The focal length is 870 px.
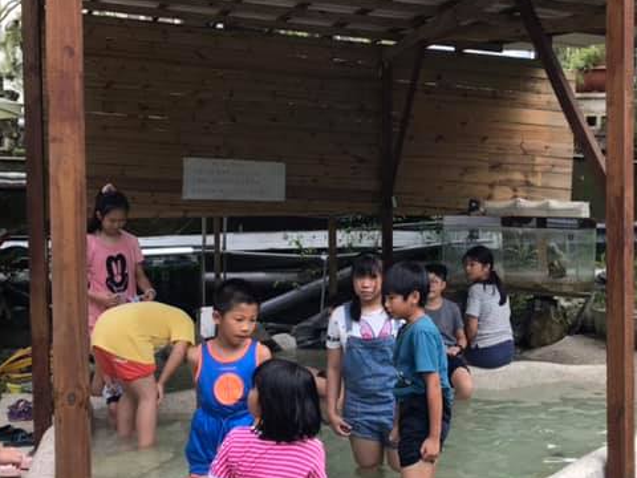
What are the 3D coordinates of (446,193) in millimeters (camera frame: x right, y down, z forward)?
(1425, -507, 9579)

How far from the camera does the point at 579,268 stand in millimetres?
7820

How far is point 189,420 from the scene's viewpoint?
6.14 m

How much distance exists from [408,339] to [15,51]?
32.4 feet

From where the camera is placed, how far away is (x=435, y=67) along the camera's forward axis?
9.47 m

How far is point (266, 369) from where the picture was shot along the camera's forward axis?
305 cm

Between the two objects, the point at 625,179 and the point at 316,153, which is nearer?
the point at 625,179

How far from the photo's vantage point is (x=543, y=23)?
7.75 metres

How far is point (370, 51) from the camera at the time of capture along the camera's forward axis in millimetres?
9181

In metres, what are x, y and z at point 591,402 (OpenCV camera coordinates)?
(2.12, 1.28, 6.65)

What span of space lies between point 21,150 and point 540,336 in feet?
21.0

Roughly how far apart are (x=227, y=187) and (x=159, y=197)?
653mm

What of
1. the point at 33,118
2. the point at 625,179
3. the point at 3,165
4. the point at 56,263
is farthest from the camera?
the point at 3,165

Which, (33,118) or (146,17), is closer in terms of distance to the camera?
(33,118)

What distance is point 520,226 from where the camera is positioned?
8253mm

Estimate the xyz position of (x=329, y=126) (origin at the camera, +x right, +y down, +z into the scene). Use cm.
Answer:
(13, -116, 902)

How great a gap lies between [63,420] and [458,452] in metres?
3.45

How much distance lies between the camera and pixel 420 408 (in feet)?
13.6

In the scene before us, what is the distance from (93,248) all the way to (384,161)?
4.16 meters

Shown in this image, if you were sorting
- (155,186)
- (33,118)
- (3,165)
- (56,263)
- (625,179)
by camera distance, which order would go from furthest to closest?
(3,165), (155,186), (33,118), (625,179), (56,263)

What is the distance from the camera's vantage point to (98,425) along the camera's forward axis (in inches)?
229

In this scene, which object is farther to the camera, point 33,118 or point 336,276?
point 336,276

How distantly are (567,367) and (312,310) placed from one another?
11.5ft
